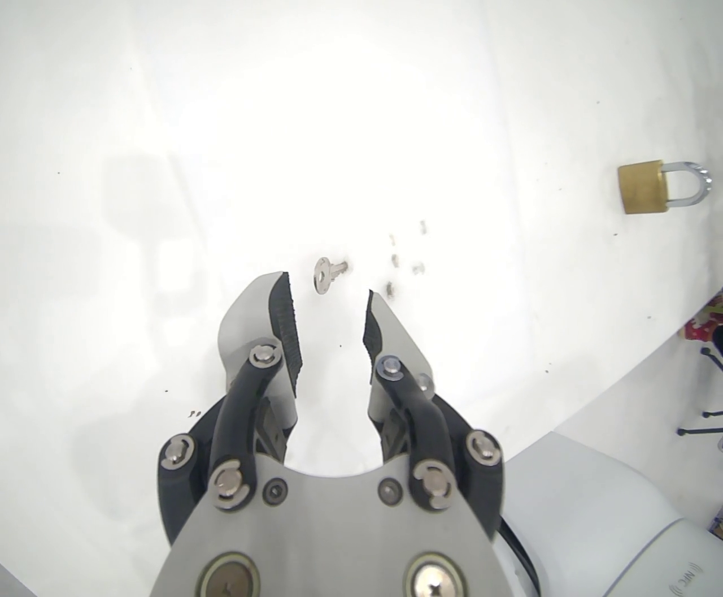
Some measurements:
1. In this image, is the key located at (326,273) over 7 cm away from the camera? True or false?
True
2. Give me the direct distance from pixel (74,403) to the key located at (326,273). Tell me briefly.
Somewhere around 15.5 cm.
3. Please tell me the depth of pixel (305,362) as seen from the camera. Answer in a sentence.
The depth is 16.9 cm.
